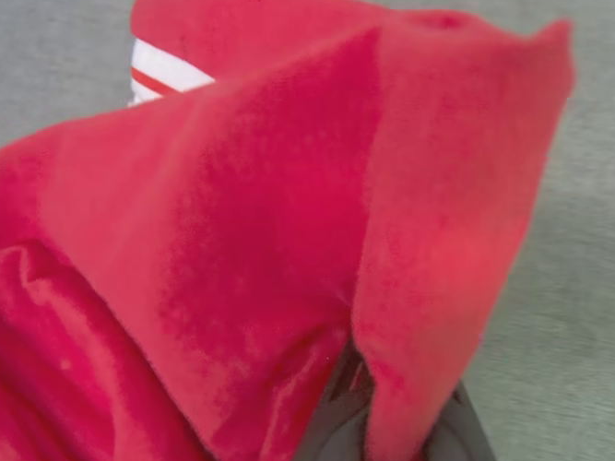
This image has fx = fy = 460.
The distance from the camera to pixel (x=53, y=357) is 15.6 cm.
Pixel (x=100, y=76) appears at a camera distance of 19.7 cm.
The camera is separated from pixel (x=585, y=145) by 16.1 cm.
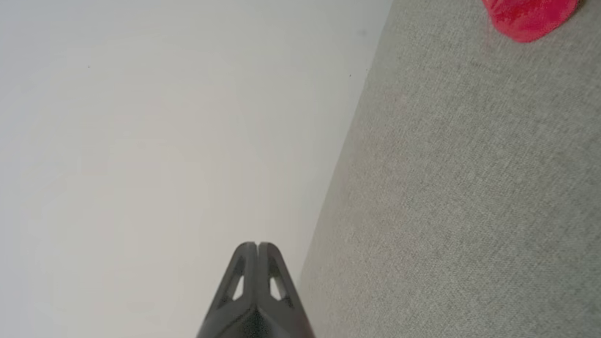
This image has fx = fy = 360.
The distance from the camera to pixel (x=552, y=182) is 15.4 cm.
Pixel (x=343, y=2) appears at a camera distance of 55.0 cm.
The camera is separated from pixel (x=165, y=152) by 59.1 cm.
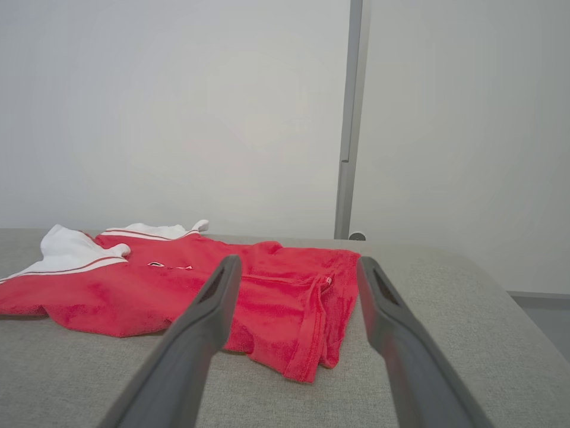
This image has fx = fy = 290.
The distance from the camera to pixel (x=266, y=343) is 24.7 cm.
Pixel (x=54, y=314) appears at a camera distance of 28.8 cm.
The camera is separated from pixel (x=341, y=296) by 33.1 cm.
